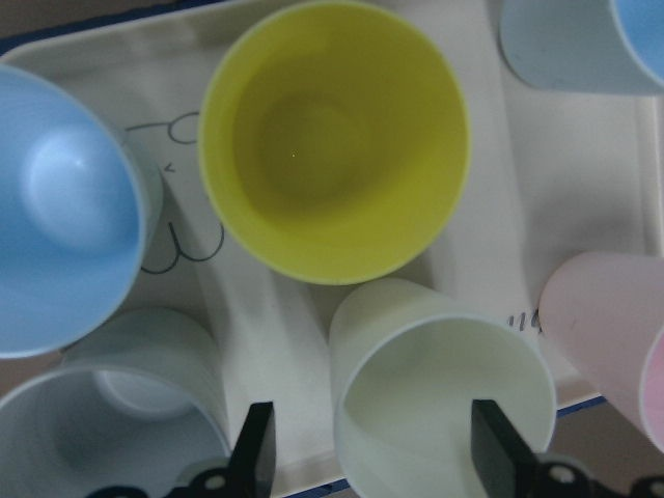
What side-to-side motion aligns the claw with the grey cup at column 114, row 405? Reply in plain English.

For the grey cup at column 114, row 405: 11.3 centimeters to the left.

Given the gripper's current pointing direction, how far ahead of the fingertips is the grey cup at column 114, row 405? Tell me briefly.

5.6 centimeters ahead.

